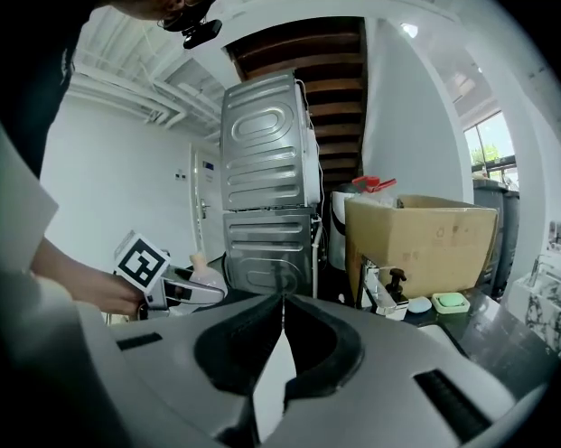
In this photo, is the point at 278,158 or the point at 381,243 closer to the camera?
the point at 381,243

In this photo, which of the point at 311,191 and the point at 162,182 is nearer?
the point at 311,191

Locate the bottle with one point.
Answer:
(202, 277)

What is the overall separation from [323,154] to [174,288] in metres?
2.092

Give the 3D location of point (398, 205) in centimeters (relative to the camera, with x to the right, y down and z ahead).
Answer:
(49.1, -7.9, 45.7)

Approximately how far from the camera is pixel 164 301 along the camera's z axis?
15.8cm

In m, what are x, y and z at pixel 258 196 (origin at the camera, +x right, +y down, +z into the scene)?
(-0.110, -0.140, 0.683)

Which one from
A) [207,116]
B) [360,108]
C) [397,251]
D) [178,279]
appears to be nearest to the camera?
[178,279]

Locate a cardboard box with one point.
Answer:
(417, 233)

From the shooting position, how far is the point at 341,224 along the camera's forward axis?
1203mm

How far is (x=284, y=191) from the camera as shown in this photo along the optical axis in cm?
64.2

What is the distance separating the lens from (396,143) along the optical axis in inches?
35.26

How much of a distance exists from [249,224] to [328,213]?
3.584ft

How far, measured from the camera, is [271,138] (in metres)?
0.625

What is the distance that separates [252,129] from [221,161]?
9.80 inches

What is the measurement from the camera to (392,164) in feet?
3.417

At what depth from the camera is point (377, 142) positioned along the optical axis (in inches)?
50.65

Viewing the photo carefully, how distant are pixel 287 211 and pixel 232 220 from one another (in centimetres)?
32.3

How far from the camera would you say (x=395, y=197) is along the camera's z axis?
18.60 inches
